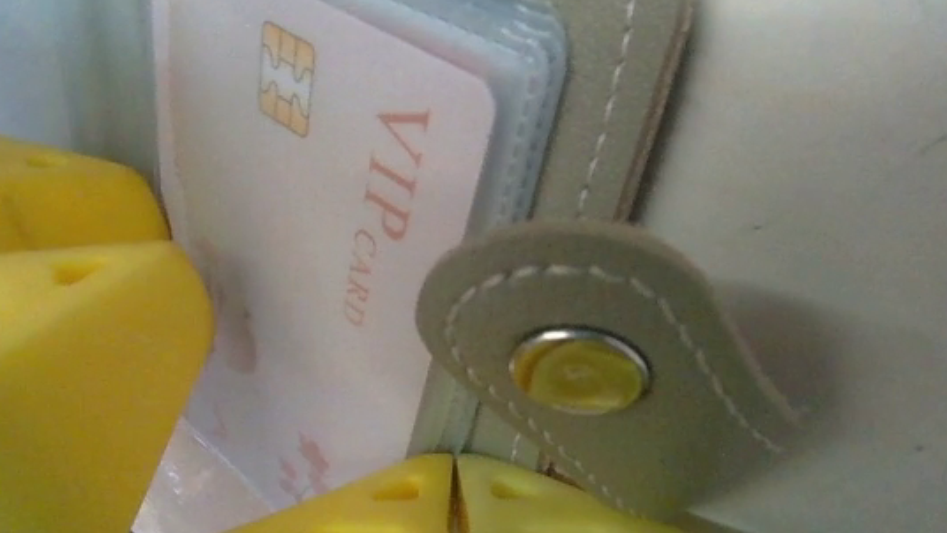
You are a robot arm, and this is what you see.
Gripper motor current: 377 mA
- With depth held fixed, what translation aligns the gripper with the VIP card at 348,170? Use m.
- Left 0.013 m, up 0.044 m.
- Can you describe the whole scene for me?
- A greyish-beige card holder with pale stitching lies open on a light surface, showing clear plastic sleeves and a pale pink card. Its rounded strap has a shiny metal button, and yellow gripper fingers reach in from the left and bottom edges.
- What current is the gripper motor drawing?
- The gripper motor is drawing 377 mA.
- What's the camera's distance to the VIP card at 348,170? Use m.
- About 0.079 m.
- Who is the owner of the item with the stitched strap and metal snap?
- The photo can't tell me who owns it.
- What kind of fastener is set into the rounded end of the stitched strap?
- Snap
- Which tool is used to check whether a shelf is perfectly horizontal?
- A spirit level
